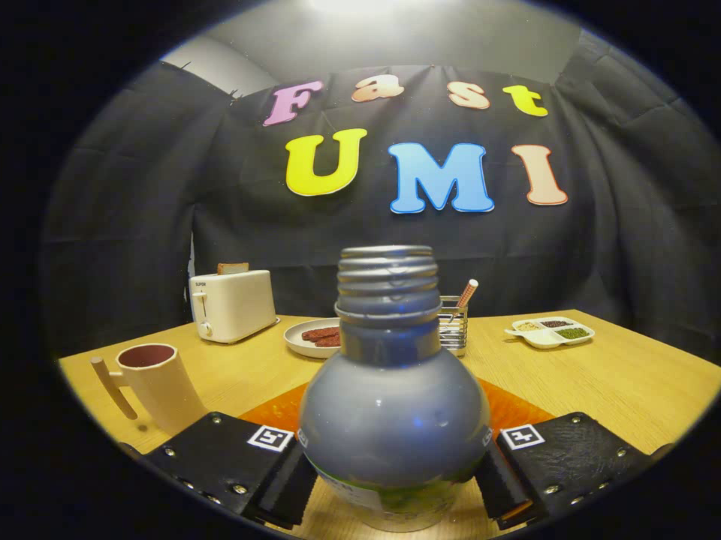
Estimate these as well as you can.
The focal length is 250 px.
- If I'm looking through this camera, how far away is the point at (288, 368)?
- 0.344 m
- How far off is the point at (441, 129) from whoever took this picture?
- 0.700 m
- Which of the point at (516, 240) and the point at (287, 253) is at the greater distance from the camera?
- The point at (287, 253)
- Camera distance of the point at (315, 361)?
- 0.371 m
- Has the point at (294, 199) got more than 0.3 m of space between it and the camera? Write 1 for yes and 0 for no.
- 1
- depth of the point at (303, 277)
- 0.804 m
